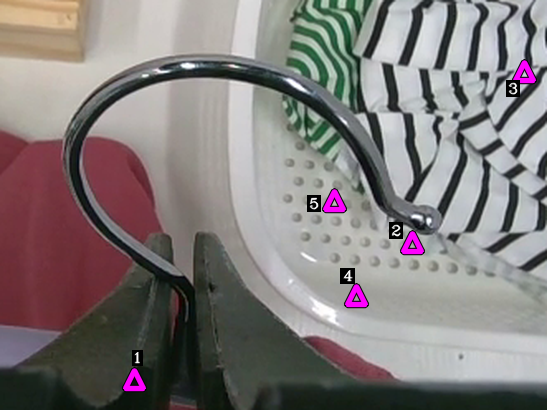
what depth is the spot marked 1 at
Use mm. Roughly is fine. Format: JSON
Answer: {"estimate_mm": 73}
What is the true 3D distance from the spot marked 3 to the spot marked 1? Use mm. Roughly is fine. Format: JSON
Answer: {"estimate_mm": 361}
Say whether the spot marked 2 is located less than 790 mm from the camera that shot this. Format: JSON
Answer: {"estimate": true}
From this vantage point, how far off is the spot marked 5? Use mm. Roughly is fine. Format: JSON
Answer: {"estimate_mm": 391}
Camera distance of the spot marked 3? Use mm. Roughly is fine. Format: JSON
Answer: {"estimate_mm": 382}
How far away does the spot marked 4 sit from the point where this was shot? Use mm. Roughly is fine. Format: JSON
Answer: {"estimate_mm": 386}
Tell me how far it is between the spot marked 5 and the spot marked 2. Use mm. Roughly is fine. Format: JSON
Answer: {"estimate_mm": 51}
